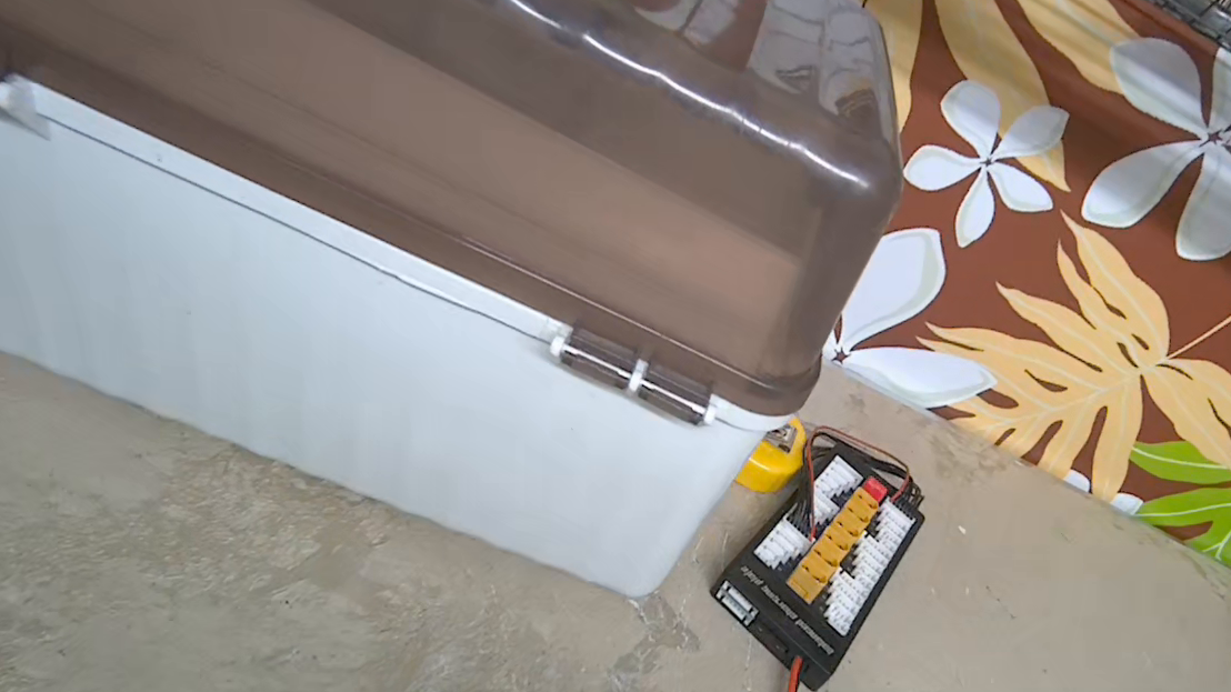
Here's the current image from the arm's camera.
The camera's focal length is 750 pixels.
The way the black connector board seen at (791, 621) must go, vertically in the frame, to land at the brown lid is up.
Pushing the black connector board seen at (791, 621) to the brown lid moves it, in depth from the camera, closer
